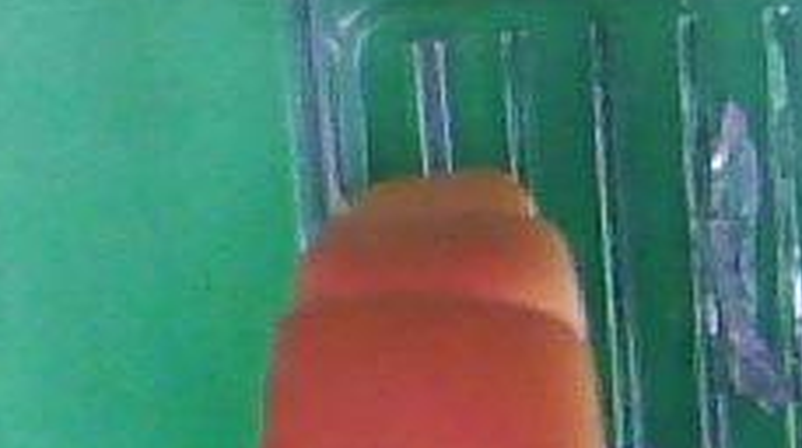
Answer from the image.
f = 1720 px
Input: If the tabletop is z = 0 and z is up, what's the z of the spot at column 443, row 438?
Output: Its height is 12.5 centimetres.
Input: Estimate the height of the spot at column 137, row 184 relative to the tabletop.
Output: It's 0.0 centimetres up.
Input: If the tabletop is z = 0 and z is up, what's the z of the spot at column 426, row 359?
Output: It's 12.1 centimetres up.
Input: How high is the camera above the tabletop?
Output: It's 21.9 centimetres up.
